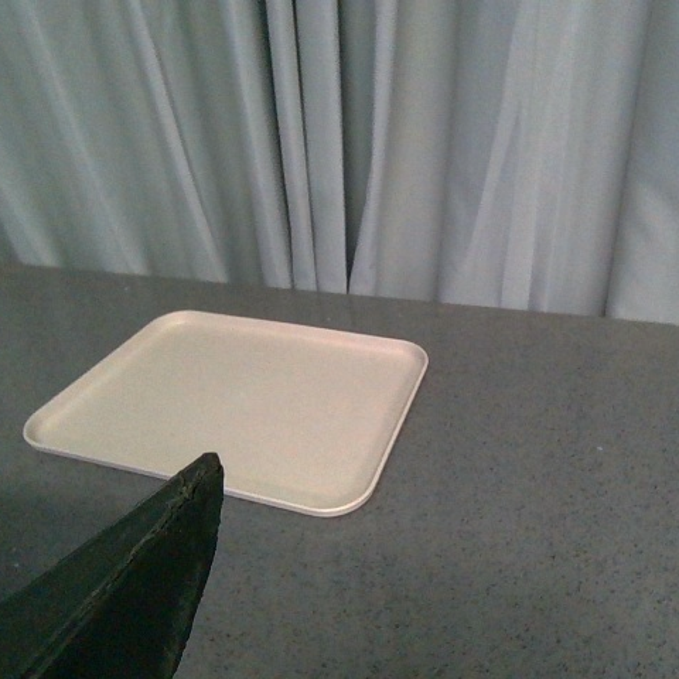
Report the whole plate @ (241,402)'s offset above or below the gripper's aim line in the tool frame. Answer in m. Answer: Down 0.229 m
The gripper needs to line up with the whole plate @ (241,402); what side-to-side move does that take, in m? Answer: Left 0.162 m
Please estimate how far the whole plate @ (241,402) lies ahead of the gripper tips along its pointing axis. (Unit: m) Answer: 0.338 m
